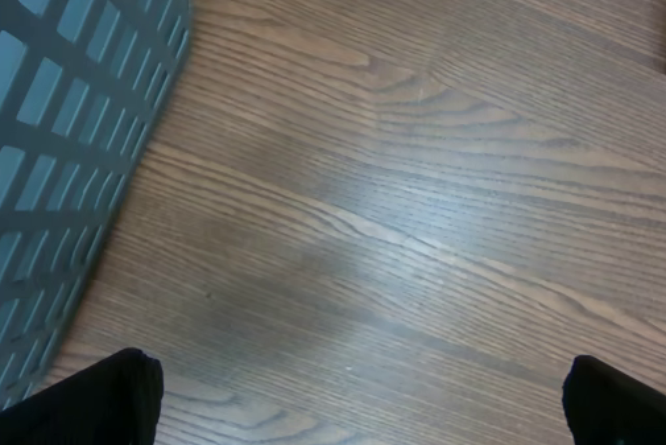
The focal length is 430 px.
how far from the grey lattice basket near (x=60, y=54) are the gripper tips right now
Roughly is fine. 17 cm.
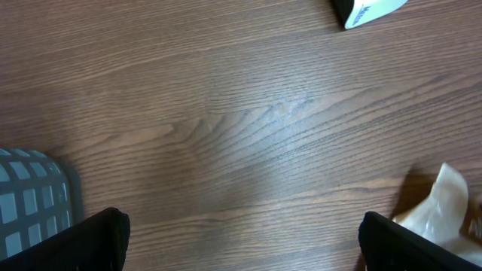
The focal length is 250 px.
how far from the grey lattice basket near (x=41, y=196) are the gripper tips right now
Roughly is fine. 24 cm.
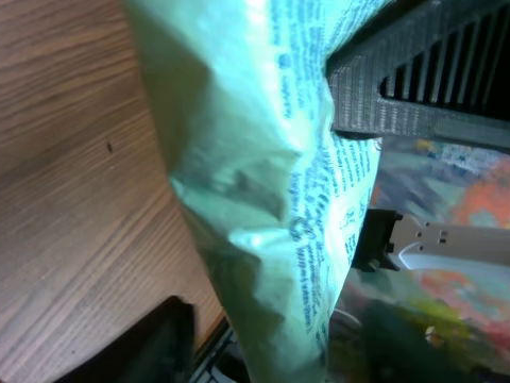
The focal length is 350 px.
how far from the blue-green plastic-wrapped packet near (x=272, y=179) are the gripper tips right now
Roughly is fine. 5 cm.
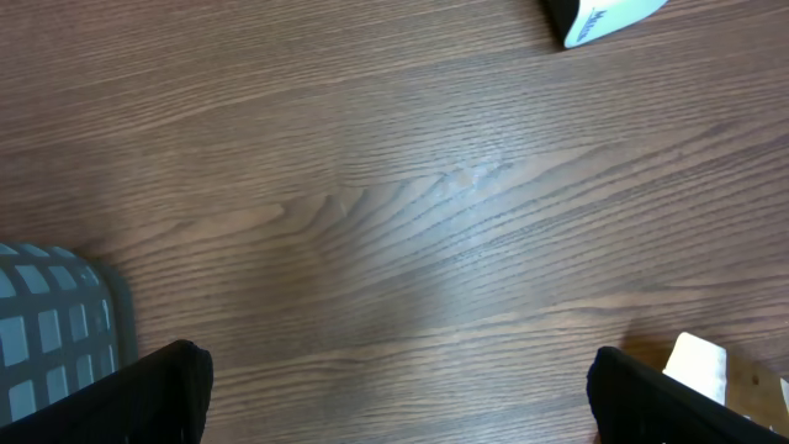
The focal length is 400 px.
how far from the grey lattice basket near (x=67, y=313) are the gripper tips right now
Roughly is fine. 24 cm.
